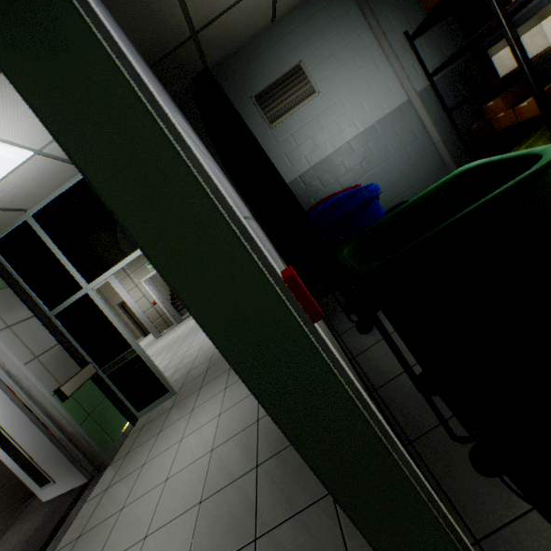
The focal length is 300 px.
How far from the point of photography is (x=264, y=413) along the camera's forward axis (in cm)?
267

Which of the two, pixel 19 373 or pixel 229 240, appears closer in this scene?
pixel 229 240

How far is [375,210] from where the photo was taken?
2541mm

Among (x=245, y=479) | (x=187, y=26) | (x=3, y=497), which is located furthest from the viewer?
(x=3, y=497)

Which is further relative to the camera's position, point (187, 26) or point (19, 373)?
point (19, 373)

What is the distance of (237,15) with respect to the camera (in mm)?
3102

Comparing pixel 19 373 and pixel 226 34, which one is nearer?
pixel 226 34

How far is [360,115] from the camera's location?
388 cm

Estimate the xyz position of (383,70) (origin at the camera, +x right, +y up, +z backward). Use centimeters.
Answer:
(138, 263, -380)

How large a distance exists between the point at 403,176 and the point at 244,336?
4070 mm

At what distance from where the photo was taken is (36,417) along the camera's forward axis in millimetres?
3606

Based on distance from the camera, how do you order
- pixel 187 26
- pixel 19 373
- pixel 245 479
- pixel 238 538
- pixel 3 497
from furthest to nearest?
1. pixel 3 497
2. pixel 19 373
3. pixel 187 26
4. pixel 245 479
5. pixel 238 538

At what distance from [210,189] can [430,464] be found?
5.25 feet

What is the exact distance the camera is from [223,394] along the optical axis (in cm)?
356

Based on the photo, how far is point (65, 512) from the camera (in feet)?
11.2

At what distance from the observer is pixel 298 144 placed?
392 centimetres

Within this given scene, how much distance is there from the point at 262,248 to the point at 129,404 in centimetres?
485

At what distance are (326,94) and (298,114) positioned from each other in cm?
43

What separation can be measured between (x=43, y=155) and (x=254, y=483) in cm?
377

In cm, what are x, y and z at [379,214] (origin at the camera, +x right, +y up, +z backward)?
(89, 52, -256)

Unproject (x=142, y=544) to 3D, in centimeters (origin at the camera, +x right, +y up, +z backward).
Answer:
(-95, -193, -218)

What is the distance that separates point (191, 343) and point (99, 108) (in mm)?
6959

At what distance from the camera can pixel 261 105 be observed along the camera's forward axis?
12.5 feet
